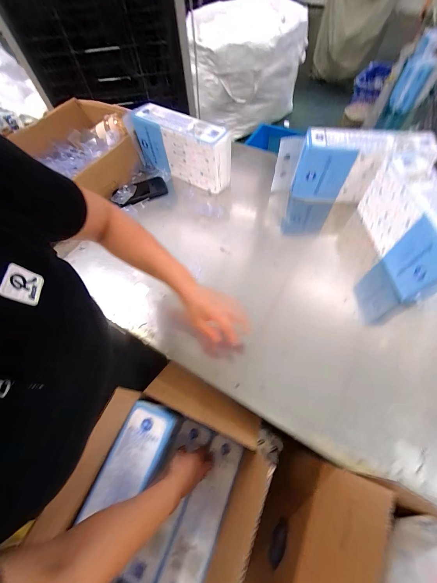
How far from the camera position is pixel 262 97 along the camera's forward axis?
184.4cm

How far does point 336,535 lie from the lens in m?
0.333

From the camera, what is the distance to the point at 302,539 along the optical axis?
15.77 inches

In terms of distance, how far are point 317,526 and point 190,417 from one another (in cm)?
27.6

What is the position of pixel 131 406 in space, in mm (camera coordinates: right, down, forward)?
(-168, 222, 440)

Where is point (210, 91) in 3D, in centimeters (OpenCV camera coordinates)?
(-6.5, -154.4, 175.6)

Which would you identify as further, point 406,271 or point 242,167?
point 242,167

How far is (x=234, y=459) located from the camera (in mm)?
555

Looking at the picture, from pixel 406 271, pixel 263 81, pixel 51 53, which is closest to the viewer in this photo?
pixel 406 271

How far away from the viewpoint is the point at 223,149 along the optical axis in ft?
1.980

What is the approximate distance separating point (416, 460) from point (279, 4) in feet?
8.645

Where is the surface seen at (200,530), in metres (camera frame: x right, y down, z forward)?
(-0.039, 0.516, 0.491)

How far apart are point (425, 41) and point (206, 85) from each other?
1572mm

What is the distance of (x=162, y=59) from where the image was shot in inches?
33.67

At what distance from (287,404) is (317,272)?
0.513 metres

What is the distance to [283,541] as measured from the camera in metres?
0.451

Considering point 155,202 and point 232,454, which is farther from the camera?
point 155,202

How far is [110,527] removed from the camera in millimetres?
306

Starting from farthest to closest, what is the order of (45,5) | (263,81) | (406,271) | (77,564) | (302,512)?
(263,81) → (45,5) → (406,271) → (302,512) → (77,564)

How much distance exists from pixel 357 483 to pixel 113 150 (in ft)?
3.569

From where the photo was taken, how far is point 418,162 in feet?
1.818

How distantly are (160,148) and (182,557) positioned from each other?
1.040 meters

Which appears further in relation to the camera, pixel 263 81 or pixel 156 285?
pixel 263 81
